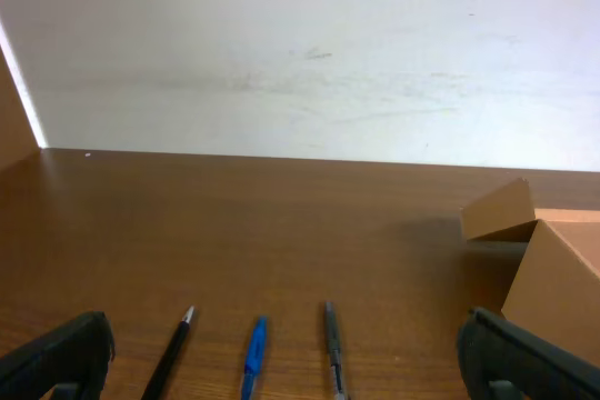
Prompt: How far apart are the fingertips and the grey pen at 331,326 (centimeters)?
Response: About 23 centimeters.

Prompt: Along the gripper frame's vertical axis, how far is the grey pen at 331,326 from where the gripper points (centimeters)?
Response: For the arm to point straight at the grey pen at 331,326, its up/down shift in the gripper frame is 16 centimeters down.

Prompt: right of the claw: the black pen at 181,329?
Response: no

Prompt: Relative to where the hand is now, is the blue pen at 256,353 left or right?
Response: Easy: left.

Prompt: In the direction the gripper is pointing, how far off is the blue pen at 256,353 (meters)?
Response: 0.13 meters along the approach axis.

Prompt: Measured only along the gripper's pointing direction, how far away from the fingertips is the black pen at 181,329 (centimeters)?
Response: Something like 15 centimeters.

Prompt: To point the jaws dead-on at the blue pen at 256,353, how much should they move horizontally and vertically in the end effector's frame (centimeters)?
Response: The gripper should go 3 centimeters left and 16 centimeters down.

